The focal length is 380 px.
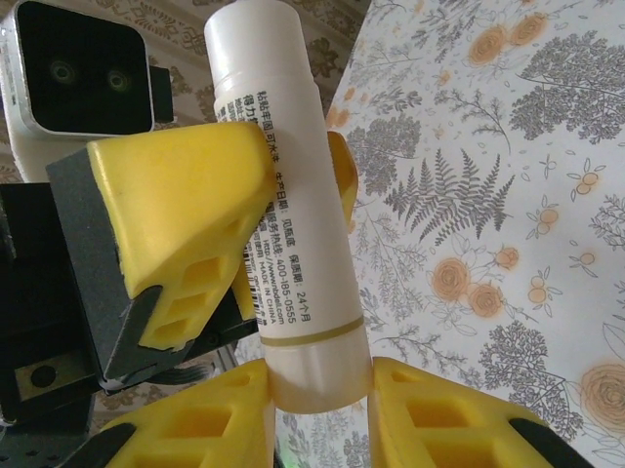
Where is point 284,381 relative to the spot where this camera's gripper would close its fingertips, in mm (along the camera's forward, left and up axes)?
(-13, 8, 4)

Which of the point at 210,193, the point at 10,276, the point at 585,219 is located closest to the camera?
the point at 210,193

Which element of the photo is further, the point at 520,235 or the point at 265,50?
the point at 520,235

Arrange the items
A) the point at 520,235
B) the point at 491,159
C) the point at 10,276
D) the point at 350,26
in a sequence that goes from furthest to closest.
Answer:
the point at 350,26
the point at 491,159
the point at 520,235
the point at 10,276

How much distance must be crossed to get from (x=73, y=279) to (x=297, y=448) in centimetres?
44.9

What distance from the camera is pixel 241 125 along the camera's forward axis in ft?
0.24

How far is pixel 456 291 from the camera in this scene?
0.34 meters

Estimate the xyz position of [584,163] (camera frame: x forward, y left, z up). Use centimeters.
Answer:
(27.8, -19.8, 5.2)

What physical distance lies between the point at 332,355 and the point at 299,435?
1.528 feet

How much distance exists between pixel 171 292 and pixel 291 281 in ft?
0.09

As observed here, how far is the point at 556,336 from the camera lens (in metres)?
0.27

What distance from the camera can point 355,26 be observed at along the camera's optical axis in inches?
26.78

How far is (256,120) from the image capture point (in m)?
0.08

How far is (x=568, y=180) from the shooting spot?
28.5cm

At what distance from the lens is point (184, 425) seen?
70mm

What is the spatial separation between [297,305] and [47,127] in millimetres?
109

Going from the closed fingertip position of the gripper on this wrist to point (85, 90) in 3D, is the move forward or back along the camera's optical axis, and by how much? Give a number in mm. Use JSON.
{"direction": "forward", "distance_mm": 39}

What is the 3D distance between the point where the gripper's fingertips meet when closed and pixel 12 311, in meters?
0.09

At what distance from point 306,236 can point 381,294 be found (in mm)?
358

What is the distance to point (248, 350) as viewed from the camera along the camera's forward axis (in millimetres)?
654

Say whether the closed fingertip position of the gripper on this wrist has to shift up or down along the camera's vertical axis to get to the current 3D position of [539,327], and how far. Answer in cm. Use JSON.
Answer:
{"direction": "down", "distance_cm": 3.3}

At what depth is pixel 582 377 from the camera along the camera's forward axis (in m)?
0.25

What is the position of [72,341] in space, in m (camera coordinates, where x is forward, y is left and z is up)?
(0.113, 0.073, -0.032)

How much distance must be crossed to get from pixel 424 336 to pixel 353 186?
301mm

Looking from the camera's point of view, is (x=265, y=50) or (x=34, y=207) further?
(x=34, y=207)

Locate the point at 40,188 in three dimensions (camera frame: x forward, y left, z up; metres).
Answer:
(0.110, 0.080, 0.013)

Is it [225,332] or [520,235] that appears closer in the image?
[225,332]
